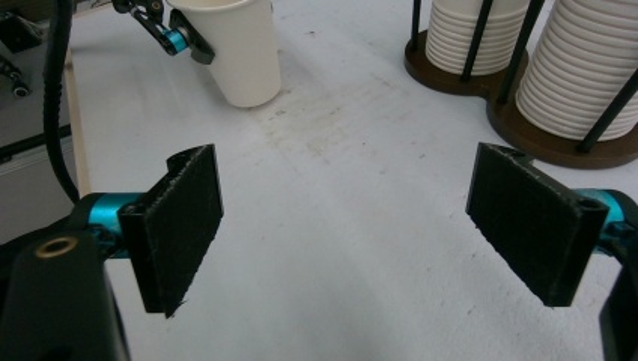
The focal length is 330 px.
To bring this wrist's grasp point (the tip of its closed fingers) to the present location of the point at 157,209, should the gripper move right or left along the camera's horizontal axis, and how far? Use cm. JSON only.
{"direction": "left", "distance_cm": 4.4}

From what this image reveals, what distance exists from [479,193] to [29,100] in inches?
86.08

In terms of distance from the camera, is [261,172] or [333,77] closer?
[261,172]

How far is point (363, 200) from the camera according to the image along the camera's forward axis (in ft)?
0.722

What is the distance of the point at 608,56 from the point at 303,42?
273mm

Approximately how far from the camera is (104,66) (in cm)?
38.4

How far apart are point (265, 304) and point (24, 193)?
4.826 ft

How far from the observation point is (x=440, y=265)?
0.609 ft

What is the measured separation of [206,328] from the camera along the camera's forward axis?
0.179 m

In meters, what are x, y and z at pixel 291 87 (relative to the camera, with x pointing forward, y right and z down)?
(0.313, -0.026, -0.088)

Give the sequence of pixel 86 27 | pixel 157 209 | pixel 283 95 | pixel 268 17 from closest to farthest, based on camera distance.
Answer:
pixel 157 209, pixel 268 17, pixel 283 95, pixel 86 27

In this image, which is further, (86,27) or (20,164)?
(20,164)

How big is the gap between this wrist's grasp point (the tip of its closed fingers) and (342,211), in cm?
10.6

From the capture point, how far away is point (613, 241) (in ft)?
0.240

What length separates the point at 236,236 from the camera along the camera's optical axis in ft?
0.702

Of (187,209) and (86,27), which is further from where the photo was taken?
(86,27)

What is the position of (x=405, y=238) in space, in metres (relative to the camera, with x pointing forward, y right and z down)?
(0.199, 0.053, 0.036)

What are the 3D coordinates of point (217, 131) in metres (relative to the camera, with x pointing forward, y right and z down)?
(0.285, -0.088, -0.042)

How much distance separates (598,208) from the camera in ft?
0.222

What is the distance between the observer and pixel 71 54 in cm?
41.6

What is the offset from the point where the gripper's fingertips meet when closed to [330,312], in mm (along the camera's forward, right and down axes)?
(64, -3, 65)

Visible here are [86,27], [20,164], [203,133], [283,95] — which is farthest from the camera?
[20,164]

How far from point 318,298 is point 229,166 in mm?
127

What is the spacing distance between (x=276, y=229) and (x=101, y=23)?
1.528ft

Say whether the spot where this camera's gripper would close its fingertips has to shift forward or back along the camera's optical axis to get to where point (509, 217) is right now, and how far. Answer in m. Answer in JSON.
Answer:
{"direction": "back", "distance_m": 0.022}

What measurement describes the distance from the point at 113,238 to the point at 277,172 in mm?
172

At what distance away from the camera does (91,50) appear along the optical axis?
418 mm
